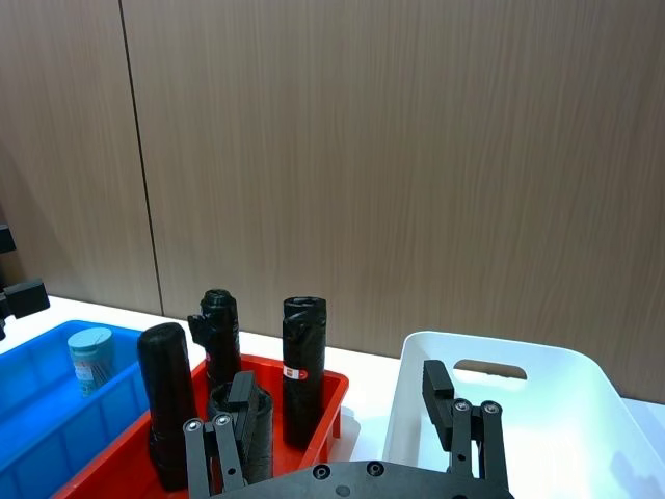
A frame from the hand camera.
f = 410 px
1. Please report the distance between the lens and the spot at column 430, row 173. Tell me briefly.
The spot at column 430, row 173 sits 52.4 centimetres from the camera.
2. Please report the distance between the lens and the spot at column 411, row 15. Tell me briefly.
The spot at column 411, row 15 sits 46.7 centimetres from the camera.
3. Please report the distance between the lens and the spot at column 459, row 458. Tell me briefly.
The spot at column 459, row 458 sits 12.7 centimetres from the camera.
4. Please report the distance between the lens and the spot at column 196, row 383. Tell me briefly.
The spot at column 196, row 383 sits 46.5 centimetres from the camera.
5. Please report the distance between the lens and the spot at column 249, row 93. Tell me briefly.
The spot at column 249, row 93 sits 56.6 centimetres from the camera.
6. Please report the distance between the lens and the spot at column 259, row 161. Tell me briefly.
The spot at column 259, row 161 sits 59.6 centimetres from the camera.
